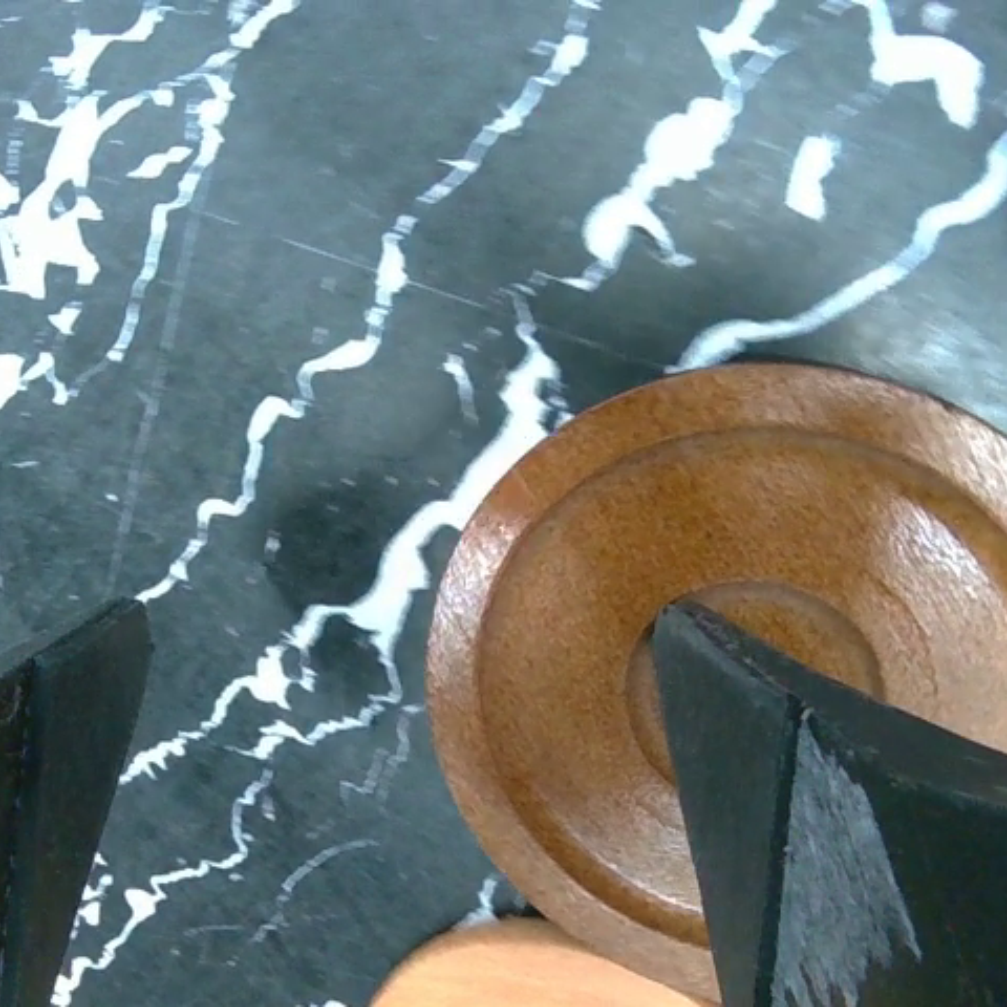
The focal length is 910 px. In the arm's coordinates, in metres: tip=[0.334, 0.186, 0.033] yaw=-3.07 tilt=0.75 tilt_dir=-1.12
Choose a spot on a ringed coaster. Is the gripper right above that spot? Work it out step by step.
Ringed coaster: pixel (777, 491)
Where the gripper would land: (433, 588)
Error right in the picture ≈ 0.058 m
Error up in the picture ≈ 0.023 m
Picture right, in the arm's axes = (cos(yaw), sin(yaw)) = (cos(-3.07), sin(-3.07)) = (-0.997, -0.072)
Picture up, in the arm's axes = (-sin(yaw), cos(yaw)) = (0.072, -0.997)
Move = error right × picture right + error up × picture up = 0.058 × (-0.997, -0.072) + 0.023 × (0.072, -0.997) = (-0.056, -0.027) m
New position = tip + move = (0.334, 0.186) + (-0.056, -0.027) = (0.278, 0.159) m
Distance to move = √((-0.056)² + (-0.027)²) = 0.062 m
Lined up (within 0.02 m)? 0.062 ≥ 0.02, so no
